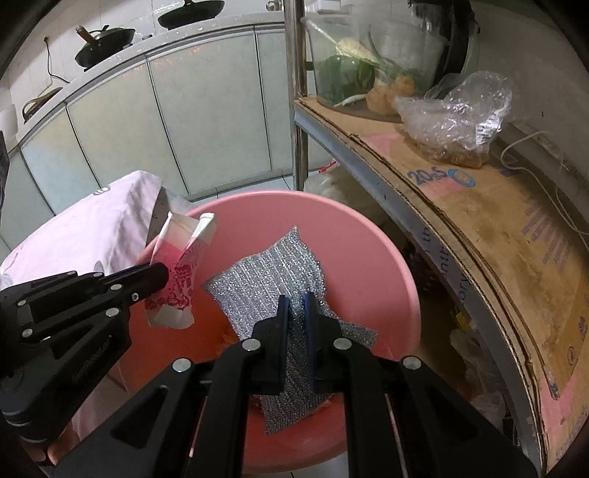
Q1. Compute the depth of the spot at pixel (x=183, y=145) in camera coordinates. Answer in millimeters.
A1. Approximately 772 millimeters

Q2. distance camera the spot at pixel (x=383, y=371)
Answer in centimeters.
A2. Approximately 7 centimeters

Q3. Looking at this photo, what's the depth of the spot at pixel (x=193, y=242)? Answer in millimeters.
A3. Approximately 137 millimeters

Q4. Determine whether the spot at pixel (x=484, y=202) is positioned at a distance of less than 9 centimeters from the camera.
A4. No

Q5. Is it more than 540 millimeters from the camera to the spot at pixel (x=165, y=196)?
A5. No

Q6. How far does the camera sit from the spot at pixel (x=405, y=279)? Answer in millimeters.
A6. Approximately 140 millimeters

